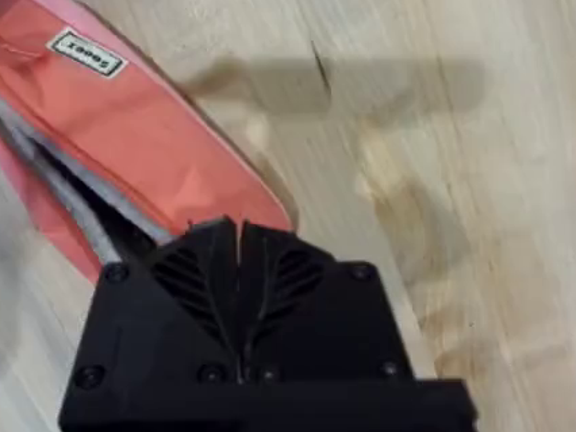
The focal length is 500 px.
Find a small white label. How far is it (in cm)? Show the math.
Pixel: (70, 45)
Edges: (57, 36), (121, 69)
Size in pixels = √((121 − 57)² + (69 − 36)²) = 72 px
Real size ≈ 3.6 cm
Distance = focal length × real size / size in pixels = 500 × 3.6 / 72 = 25.0 cm
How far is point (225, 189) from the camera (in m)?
0.250
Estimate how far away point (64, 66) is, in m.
0.239
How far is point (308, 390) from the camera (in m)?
0.116
